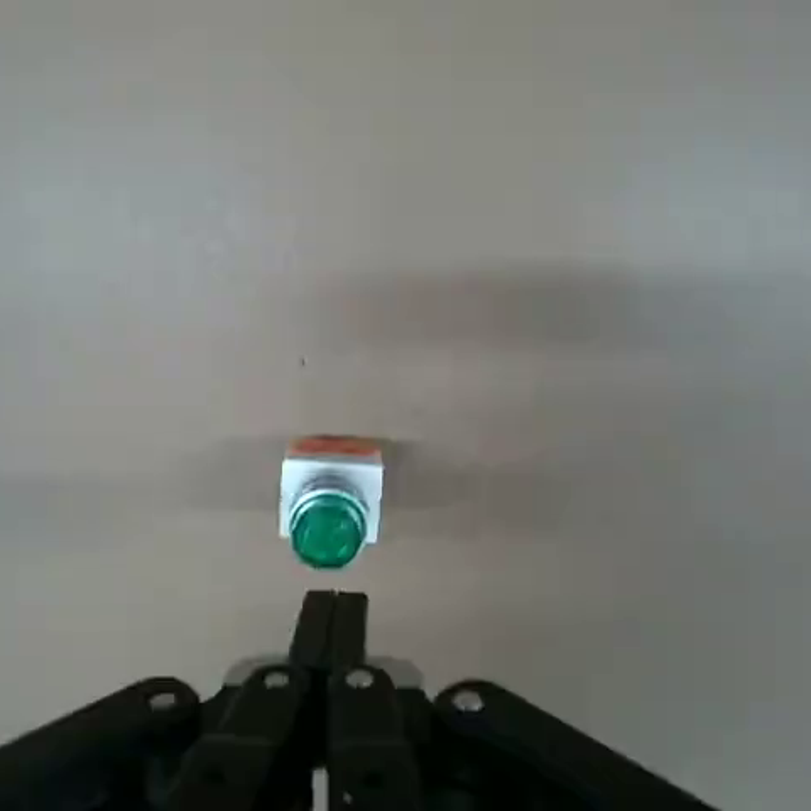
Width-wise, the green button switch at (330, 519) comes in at 0.02 meters.
